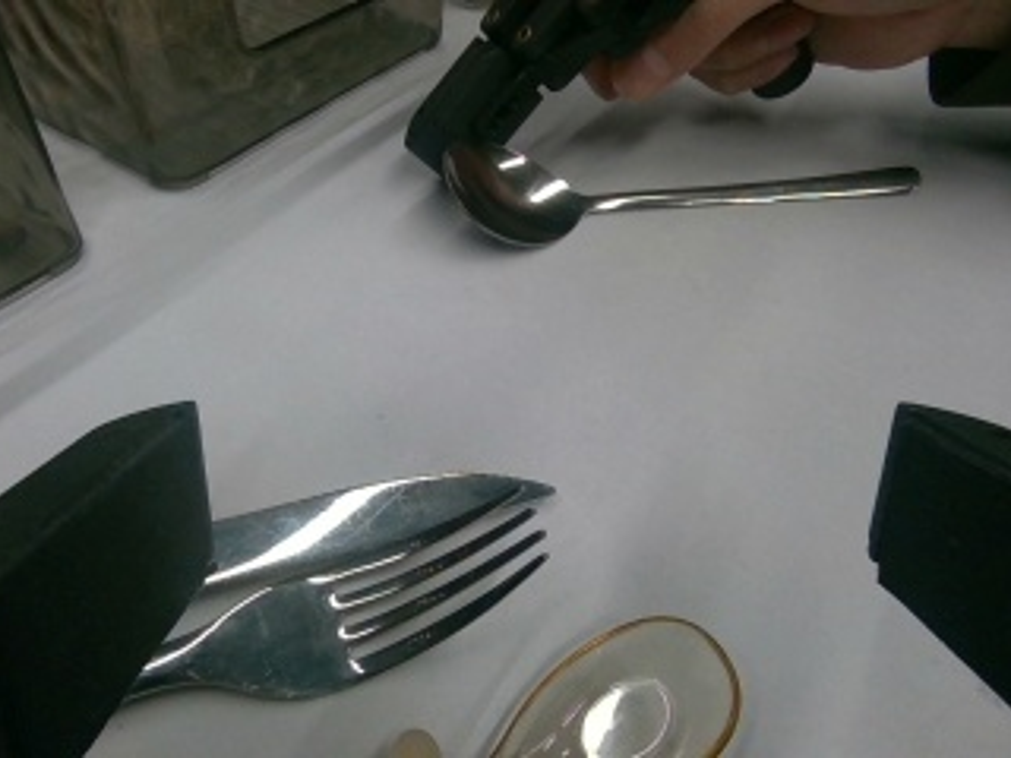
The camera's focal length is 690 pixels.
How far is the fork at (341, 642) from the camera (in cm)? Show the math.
Physical span ≈ 2.1 cm
Endpoints: (322, 577), (353, 680)
Apparent span = sqrt((353 - 322)^2 + (680 - 577)^2) = 108 px
Depth = focal length * physical span / apparent span = 690 * 2.1 / 108 = 13.4 cm
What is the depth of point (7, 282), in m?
0.18
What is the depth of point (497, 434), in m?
0.17
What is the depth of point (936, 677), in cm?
13.7
